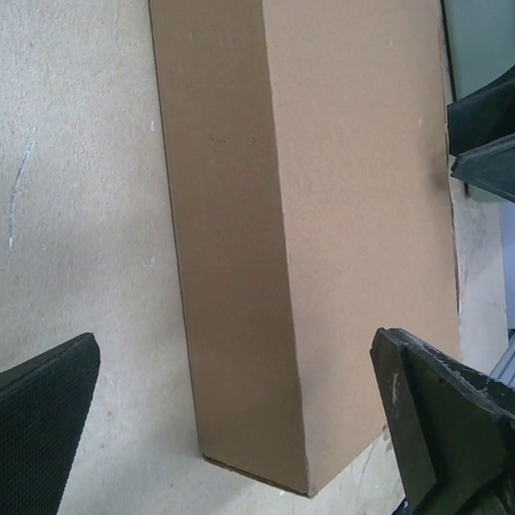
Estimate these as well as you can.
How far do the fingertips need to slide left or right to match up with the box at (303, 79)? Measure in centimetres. Looks like 2.2cm to the right.
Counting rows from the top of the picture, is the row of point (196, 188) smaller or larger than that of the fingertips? The row number is smaller for point (196, 188).
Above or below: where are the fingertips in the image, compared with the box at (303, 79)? The fingertips appear below the box at (303, 79) in the image.
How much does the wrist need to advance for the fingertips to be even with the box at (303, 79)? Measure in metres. That'd be 0.087m.
